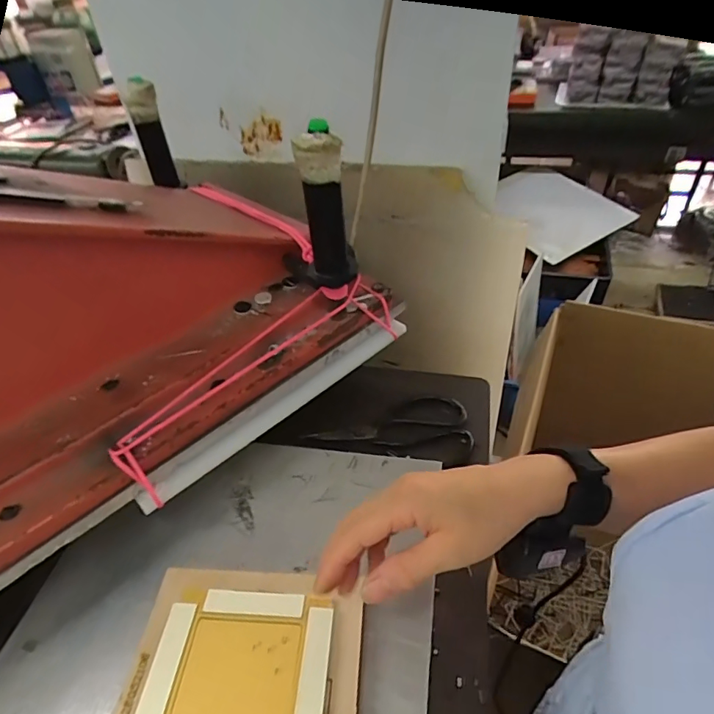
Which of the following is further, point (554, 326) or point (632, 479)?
point (554, 326)

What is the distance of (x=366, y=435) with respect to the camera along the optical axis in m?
0.533

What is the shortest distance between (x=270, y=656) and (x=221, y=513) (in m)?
0.145

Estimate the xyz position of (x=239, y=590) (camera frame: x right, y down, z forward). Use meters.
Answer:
(-0.089, 0.177, 0.370)

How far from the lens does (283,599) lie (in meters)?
0.361

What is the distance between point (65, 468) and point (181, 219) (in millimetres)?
301

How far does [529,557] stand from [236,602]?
8.49 inches

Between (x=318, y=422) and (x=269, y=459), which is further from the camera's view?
(x=318, y=422)

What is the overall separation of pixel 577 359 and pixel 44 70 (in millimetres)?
2264

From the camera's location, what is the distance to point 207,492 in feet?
1.521

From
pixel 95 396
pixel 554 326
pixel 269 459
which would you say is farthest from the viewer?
pixel 554 326

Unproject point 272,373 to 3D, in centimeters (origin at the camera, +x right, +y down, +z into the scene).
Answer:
(-7.8, 1.5, 44.9)

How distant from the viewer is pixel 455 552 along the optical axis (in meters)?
0.298

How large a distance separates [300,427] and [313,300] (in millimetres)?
142

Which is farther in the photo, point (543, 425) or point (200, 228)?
point (543, 425)

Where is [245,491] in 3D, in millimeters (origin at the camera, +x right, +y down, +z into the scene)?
(-105, 128, 461)

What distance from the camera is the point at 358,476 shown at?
1.524 ft

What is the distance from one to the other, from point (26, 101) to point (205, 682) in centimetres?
252.9

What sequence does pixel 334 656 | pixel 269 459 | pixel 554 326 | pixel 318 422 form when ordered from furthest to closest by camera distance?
1. pixel 554 326
2. pixel 318 422
3. pixel 269 459
4. pixel 334 656

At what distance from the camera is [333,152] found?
1.251ft

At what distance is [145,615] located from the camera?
377 mm

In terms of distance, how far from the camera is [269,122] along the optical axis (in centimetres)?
66.5

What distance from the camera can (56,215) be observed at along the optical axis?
376 millimetres
